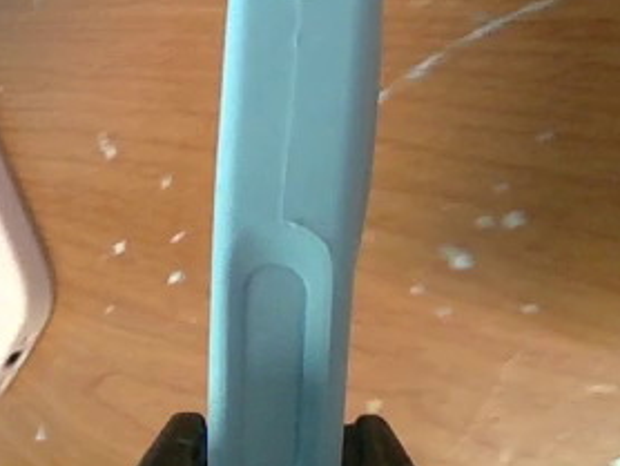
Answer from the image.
What's the range from the camera to the spot at pixel 344,134? Give it in centimetres. Measured from the camera, the spot at pixel 344,134 is 6.9 cm away.
What's the range from the camera to the spot at pixel 493,337? Give it in centimetres. Measured from the camera, the spot at pixel 493,337 is 17.3 cm away.
What's the range from the camera to the spot at pixel 36,244? Give it in centimetres. Measured from the camera, the spot at pixel 36,244 is 30.4 cm away.
What's the range from the camera to the spot at pixel 462,277? Give it in centimetres. Measured from the camera, the spot at pixel 462,277 is 17.7 cm away.
What's the range from the camera to the spot at pixel 210,215? Give it in centimetres. Measured from the camera, the spot at pixel 210,215 is 23.4 cm away.
What's the range from the camera to the spot at pixel 90,30? Give it in centimetres. Measured from the camera, the spot at pixel 90,30 is 27.2 cm away.
Guess how far the spot at pixel 130,183 is from the lens. Give it in centimetres. The spot at pixel 130,183 has a depth from the camera of 26.1 cm.
